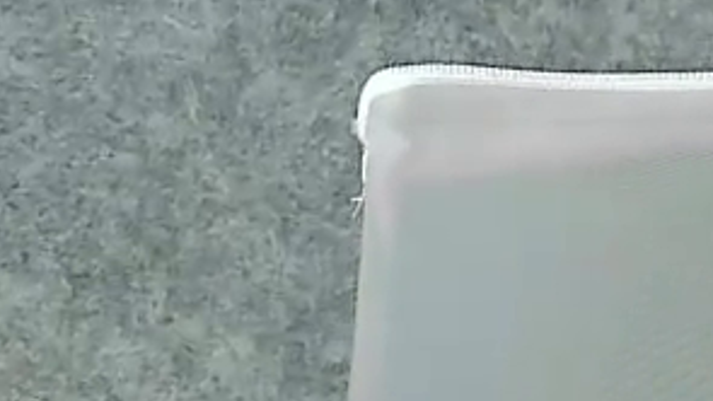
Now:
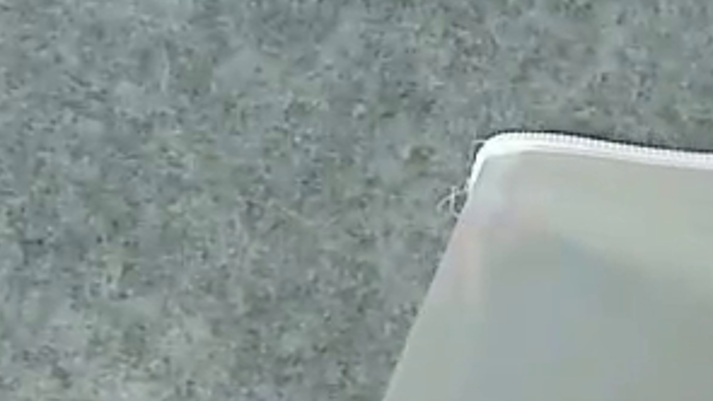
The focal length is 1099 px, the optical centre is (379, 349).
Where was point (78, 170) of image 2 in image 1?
[117, 202]
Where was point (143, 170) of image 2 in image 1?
[180, 196]
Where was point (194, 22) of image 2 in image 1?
[217, 51]
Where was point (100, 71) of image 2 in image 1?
[132, 106]
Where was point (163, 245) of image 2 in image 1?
[203, 267]
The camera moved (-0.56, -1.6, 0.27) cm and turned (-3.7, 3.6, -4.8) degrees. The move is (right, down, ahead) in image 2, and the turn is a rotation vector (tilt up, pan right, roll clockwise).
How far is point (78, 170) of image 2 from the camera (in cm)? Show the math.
Match in image 1: (117, 202)
Lens distortion: small
Without the rotation = (117, 202) rotated by (3.7, -3.6, 4.8) degrees = (56, 101)
Parallax in y = 101 − 170 = -69 px
Pixels from centre = 101 − 349 = -248 px
Depth = (focal length × move down − pixels from centre × move ahead) / parallax = (1099 × (-1.6) − (-248) × 0.27) / (-69) = (-1758.4 − (-66.96)) / (-69) = -1691.44 / (-69) = 24.5 cm
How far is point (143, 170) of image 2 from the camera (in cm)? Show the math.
Match in image 1: (180, 196)
Lens distortion: small
Without the rotation = (180, 196) rotated by (3.7, -3.6, 4.8) degrees = (122, 101)
Parallax in y = 101 − 170 = -69 px
Pixels from centre = 101 − 349 = -248 px
Depth = (focal length × move down − pixels from centre × move ahead) / parallax = (1099 × (-1.6) − (-248) × 0.27) / (-69) = (-1758.4 − (-66.96)) / (-69) = -1691.44 / (-69) = 24.5 cm
